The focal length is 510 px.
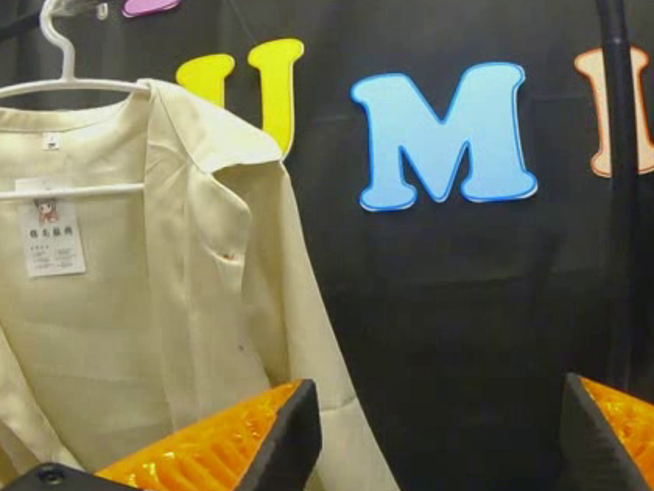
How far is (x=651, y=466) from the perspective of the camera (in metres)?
0.085

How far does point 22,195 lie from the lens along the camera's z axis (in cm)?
38.8

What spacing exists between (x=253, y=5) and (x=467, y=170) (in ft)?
2.290

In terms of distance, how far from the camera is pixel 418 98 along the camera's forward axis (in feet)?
3.234

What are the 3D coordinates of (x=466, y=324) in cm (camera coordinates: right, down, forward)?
(29.1, 20.0, 102.7)

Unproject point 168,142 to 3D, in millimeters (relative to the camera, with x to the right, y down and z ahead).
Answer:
(-142, -96, 413)

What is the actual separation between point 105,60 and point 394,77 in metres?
0.799

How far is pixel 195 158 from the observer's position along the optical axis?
0.408 meters

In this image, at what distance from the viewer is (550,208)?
95.2 cm

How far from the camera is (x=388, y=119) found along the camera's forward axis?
1007mm

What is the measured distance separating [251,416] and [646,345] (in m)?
1.178

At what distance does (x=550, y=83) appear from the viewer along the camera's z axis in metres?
0.906

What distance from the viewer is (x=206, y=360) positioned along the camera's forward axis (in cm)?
44.7

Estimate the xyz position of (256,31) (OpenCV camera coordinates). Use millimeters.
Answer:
(-193, -567, 1087)

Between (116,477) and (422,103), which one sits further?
(422,103)

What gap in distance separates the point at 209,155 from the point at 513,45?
0.803 meters

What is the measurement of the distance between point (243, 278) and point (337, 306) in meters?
0.659

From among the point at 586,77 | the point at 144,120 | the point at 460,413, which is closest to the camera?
the point at 144,120

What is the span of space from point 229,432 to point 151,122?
35.9 centimetres

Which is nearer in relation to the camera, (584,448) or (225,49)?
(584,448)

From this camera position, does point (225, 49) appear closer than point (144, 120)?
No

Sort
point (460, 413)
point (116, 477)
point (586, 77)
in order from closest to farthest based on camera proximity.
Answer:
point (116, 477)
point (586, 77)
point (460, 413)

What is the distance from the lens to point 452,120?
0.970 m
